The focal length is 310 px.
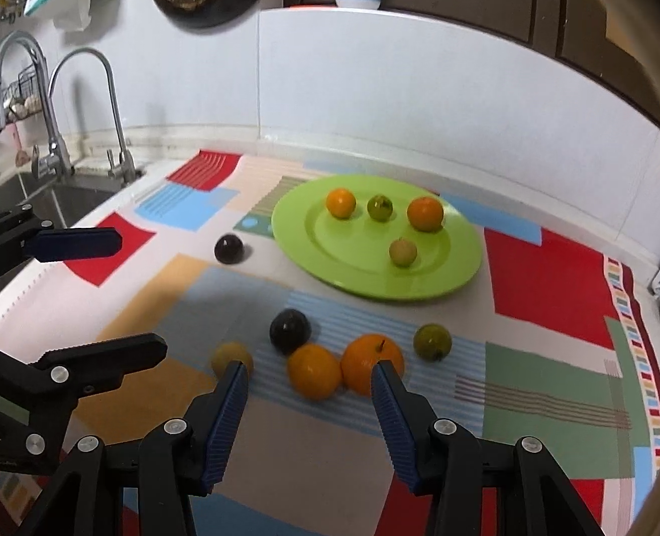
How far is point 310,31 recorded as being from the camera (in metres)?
0.313

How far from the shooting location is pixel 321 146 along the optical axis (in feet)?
1.348

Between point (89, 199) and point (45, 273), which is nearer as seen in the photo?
point (45, 273)

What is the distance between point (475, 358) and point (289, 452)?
0.502 feet

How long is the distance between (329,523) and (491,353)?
0.174 meters

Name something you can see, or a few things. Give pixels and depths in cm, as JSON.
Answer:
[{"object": "green plate", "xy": [320, 246], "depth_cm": 29.3}]

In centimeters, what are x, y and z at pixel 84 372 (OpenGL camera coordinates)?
(-8.7, -3.6, -7.9)

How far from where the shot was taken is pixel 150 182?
407 mm

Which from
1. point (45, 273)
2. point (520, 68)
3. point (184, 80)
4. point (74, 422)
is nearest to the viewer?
point (74, 422)

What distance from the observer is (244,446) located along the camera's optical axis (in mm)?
153

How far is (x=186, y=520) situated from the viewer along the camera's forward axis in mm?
41

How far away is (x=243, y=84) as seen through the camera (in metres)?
0.383

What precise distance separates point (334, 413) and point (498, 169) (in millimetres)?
361

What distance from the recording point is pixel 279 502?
13.0 cm

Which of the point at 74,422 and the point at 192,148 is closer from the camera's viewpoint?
the point at 74,422

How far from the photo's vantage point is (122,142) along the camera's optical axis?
1.295ft

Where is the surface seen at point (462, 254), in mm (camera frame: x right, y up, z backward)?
(133, 15, -289)

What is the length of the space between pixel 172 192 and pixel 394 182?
0.293 metres
